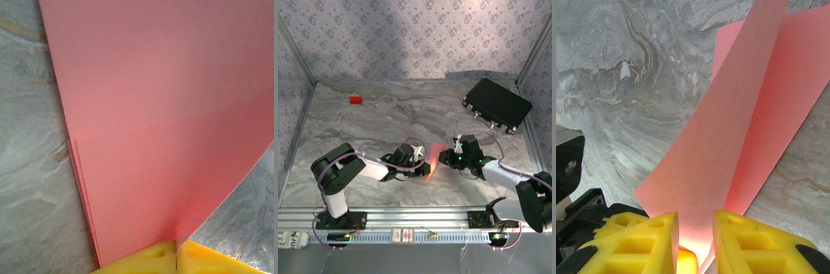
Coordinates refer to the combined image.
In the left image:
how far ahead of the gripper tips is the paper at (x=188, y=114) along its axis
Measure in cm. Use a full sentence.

Along the tool axis, the paper at (x=188, y=114) sits beyond the tool tip by 3.8 cm.

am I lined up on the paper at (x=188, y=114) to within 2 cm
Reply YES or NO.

NO

